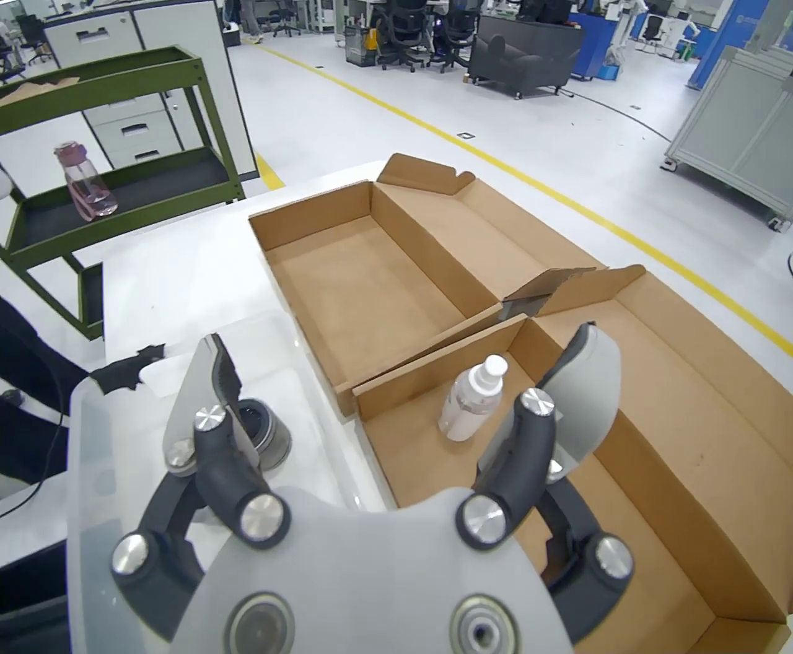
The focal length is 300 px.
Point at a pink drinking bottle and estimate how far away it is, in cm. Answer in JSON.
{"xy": [82, 182], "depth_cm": 81.6}
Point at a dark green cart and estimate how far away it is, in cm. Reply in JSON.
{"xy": [118, 92], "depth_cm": 63.1}
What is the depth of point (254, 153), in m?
2.017
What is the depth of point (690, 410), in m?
0.285
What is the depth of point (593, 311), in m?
0.364
